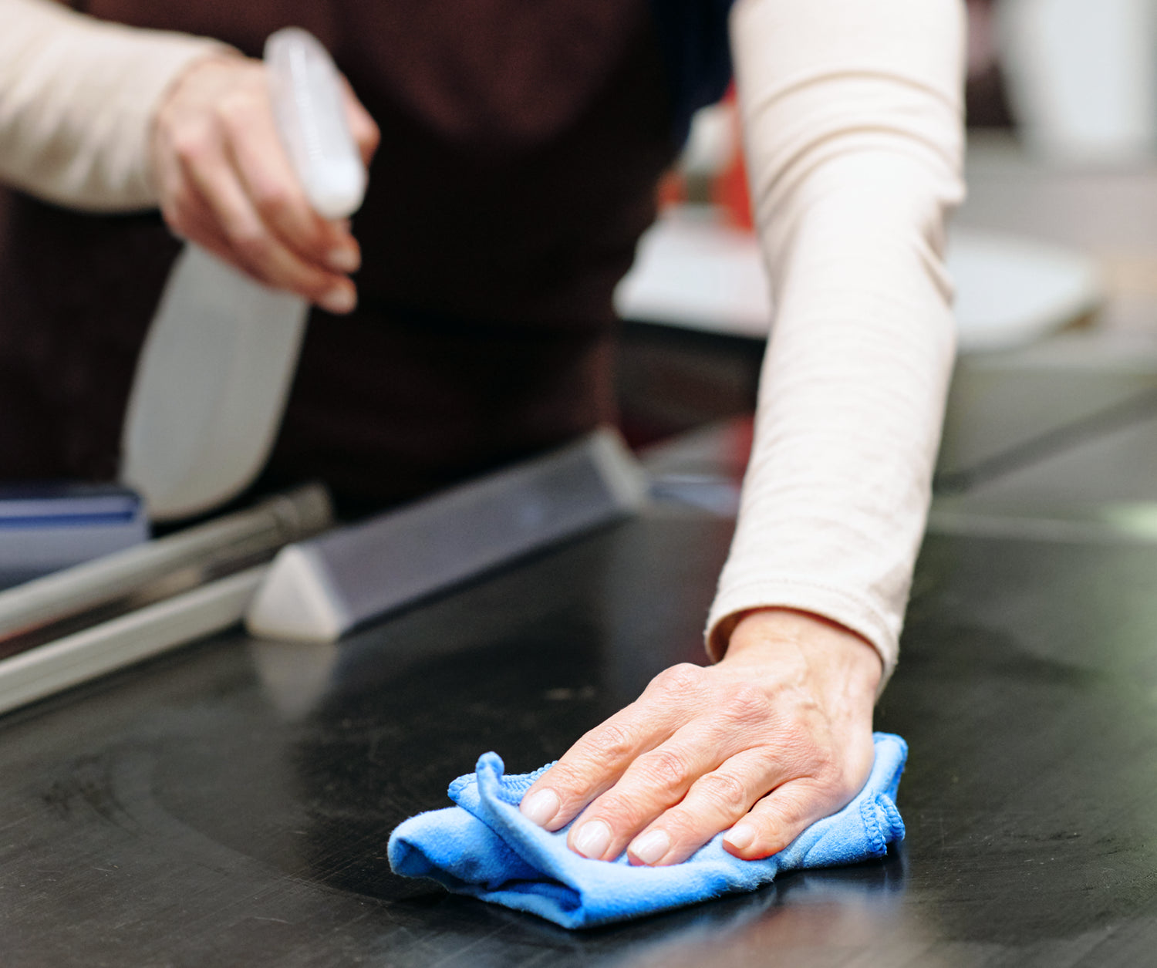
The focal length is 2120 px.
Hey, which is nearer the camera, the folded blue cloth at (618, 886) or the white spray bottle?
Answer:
folded blue cloth
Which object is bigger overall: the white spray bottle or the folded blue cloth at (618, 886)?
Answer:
white spray bottle
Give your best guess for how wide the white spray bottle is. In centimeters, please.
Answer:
8.0
